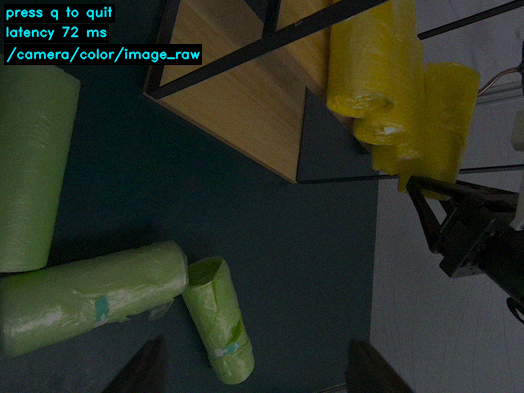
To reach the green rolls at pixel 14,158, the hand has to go left.
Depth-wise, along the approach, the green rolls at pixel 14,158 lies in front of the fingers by 121mm.
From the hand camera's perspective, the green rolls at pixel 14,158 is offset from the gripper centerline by 21mm up.
